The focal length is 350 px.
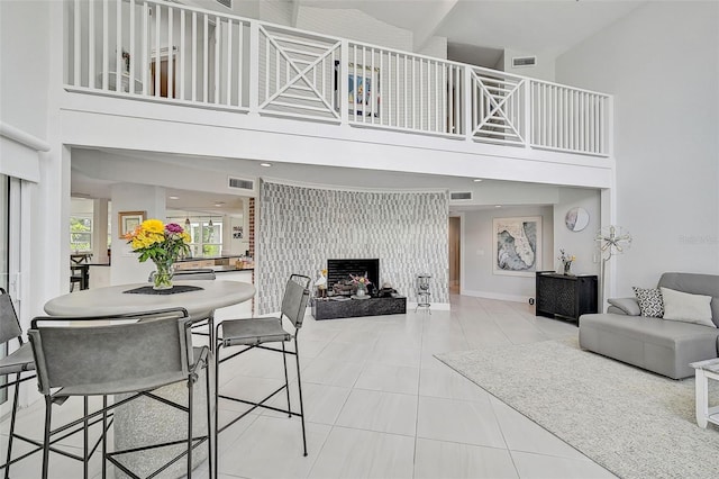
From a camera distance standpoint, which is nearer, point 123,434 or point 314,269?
point 123,434

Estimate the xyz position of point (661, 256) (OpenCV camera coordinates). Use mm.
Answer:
(4207, 243, 4824)

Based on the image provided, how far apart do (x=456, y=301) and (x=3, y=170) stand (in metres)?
7.47

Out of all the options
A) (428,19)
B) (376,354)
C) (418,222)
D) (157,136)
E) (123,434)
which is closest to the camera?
(123,434)

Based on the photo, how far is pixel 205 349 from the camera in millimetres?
1775

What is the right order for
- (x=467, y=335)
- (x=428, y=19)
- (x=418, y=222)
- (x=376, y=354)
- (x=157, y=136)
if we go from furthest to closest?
(x=418, y=222), (x=428, y=19), (x=467, y=335), (x=376, y=354), (x=157, y=136)

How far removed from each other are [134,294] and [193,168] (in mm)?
3501

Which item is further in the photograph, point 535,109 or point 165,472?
point 535,109

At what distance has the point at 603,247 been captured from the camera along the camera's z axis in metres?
5.38

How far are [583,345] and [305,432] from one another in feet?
12.3

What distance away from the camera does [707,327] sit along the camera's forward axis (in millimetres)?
3648

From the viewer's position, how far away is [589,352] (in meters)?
4.22

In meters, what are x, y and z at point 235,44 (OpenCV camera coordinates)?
(-1.96, -3.07, 5.45)

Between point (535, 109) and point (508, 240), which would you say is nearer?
point (535, 109)

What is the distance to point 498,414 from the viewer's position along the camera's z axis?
2.68m

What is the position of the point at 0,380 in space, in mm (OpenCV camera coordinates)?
(-2754, 1082, 2654)

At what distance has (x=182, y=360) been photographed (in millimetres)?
1414

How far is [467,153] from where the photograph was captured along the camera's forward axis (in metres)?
4.39

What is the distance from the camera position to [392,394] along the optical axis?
302 centimetres

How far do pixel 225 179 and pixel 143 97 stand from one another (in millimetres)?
2265

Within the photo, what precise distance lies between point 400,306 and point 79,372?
18.0ft

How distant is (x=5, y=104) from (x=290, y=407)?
9.79 feet

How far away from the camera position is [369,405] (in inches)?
111
